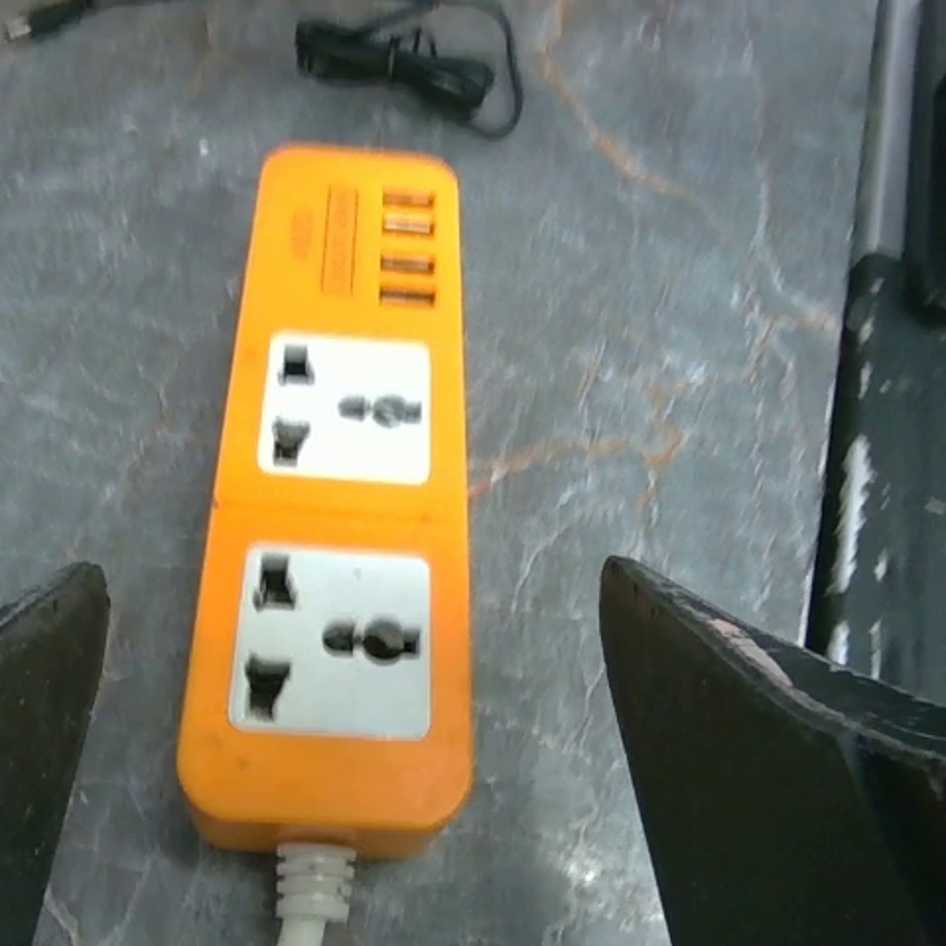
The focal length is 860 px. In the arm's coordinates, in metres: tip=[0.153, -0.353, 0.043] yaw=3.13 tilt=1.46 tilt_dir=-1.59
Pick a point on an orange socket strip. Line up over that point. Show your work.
Orange socket strip: at (322, 757)
Spot straight below the gripper: (349, 593)
Offset right in the picture ≈ -0.004 m
Offset up in the picture ≈ -0.029 m
Picture right, in the arm's axes = (cos(yaw), sin(yaw)) = (cos(3.13), sin(3.13)) = (-1.000, 0.012)
Picture up, in the arm's axes = (-sin(yaw), cos(yaw)) = (-0.012, -1.000)
Move = offset right * picture right + offset up * picture up = -0.004 * (-1.000, 0.012) + (-0.029) * (-0.012, -1.000) = (0.004, 0.029) m
Target = tip + move = (0.153, -0.353) + (0.004, 0.029) = (0.157, -0.324) m
Distance to move = sqrt(0.004^2 + 0.029^2) = 0.029 m
Lined up before the move (within 0.02 m)? 0.029 >= 0.02, so no
